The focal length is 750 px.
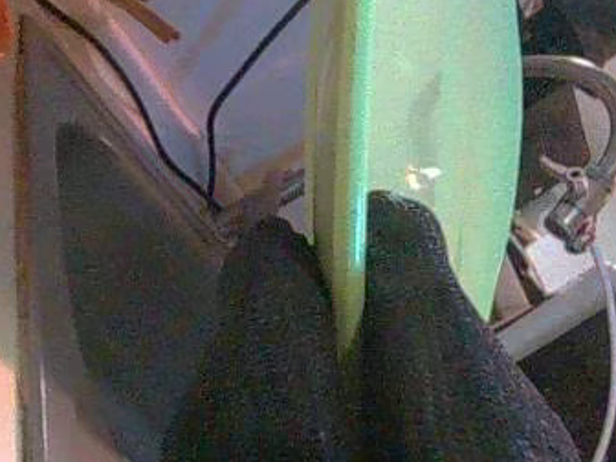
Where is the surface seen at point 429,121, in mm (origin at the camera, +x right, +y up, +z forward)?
(30, 27, 185)

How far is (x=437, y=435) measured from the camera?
6.4 centimetres

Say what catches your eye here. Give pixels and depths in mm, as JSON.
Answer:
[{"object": "thin green plate", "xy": [413, 70], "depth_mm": 172}]

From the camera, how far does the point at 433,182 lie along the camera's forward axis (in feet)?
0.624

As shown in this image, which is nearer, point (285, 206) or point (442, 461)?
point (442, 461)

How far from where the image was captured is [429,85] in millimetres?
182

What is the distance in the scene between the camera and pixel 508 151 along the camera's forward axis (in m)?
0.228

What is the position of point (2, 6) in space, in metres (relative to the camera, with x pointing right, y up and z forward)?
(-0.153, 0.113, 0.361)

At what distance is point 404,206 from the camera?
0.086 metres

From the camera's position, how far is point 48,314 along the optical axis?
0.880 feet

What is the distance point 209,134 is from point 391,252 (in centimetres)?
58.2

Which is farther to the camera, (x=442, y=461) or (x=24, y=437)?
(x=24, y=437)

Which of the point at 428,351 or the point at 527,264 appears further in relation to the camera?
the point at 527,264

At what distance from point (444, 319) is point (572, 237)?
0.428 m

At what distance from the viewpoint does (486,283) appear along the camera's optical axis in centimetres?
22.7

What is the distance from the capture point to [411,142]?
17.6 cm

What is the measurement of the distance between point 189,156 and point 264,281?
1.922ft

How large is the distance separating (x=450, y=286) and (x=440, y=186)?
12.0 centimetres
